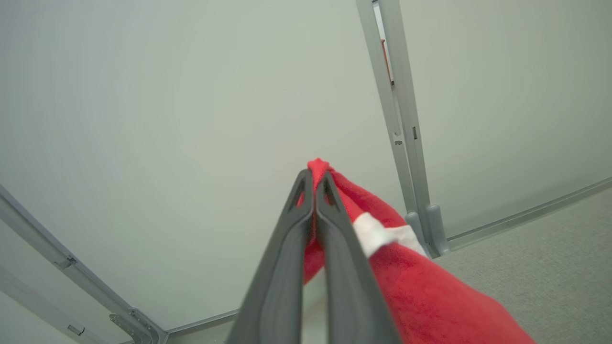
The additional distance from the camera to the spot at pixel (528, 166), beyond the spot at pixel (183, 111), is 82 millimetres.
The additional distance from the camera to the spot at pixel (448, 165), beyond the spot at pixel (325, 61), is 110 millimetres.
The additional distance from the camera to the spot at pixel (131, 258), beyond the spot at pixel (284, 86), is 195 millimetres.
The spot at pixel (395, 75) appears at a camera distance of 499 millimetres.
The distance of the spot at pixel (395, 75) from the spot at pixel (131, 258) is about 893 millimetres.
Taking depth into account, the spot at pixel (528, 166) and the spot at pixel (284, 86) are 668 millimetres apart.
